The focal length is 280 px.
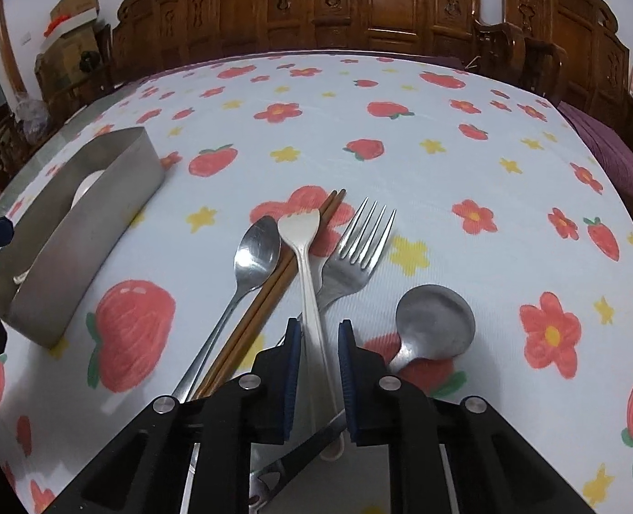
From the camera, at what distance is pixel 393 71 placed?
38.0cm

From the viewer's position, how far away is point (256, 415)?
6.6 centimetres

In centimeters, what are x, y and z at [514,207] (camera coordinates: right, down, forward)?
(15.8, -4.0, 18.1)

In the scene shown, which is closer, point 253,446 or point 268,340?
point 253,446

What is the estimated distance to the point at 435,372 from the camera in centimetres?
12.0

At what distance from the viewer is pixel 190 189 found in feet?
0.72

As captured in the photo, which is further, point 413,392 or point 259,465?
point 259,465

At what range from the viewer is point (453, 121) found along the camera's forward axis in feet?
0.87

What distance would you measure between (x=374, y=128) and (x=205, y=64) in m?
1.22

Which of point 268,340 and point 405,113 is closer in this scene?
point 268,340

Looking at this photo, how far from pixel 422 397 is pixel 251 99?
1.271ft

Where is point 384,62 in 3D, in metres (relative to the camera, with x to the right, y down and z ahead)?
(0.126, -0.364, 0.421)

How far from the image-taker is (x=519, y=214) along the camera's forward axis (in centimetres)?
17.6

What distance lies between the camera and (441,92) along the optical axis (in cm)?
32.3

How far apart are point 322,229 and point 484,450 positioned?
0.15 m

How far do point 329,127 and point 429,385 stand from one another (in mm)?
243

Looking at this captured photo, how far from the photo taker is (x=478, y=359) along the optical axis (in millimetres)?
120
